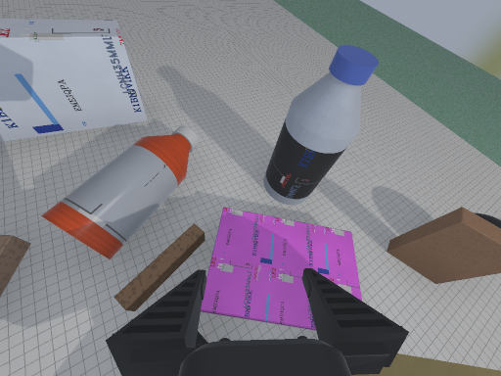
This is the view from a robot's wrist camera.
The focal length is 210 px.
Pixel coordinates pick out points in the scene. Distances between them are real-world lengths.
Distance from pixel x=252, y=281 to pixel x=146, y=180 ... 130 mm
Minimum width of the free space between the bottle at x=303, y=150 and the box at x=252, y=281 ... 35 mm
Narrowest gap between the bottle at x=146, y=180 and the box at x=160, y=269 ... 28 mm
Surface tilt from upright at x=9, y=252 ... 0 deg
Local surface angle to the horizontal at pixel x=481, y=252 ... 90 deg
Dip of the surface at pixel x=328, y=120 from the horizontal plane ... 59 deg
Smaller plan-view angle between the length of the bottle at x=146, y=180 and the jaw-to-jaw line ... 62 deg
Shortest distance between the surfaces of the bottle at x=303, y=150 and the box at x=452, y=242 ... 111 mm
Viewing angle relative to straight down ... 34 deg
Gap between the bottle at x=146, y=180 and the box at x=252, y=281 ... 56 mm
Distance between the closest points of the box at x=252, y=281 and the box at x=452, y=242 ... 60 mm
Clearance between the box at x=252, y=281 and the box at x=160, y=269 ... 12 mm
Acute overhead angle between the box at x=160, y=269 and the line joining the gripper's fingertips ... 50 deg
